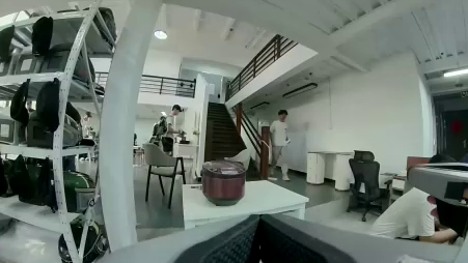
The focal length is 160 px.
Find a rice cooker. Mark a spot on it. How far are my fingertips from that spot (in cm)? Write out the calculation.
Where the fingertips would meet: at (266, 210), depth ~ 11.0 cm
Rice cooker: at (222, 183), depth ~ 78.9 cm
Ahead = object depth - fingertip depth = 78.9 - 11.0 = 67.9 cm
Right of the fingertips ~ -18.1 cm
Down from the fingertips ~ 18.4 cm
Straight-line distance = sqrt(ahead**2 + right**2 + down**2) = sqrt(67.9**2 + (-18.1)**2 + 18.4**2) = 72.6 cm
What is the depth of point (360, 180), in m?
2.177
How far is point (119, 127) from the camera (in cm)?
97.1
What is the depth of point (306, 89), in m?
3.623
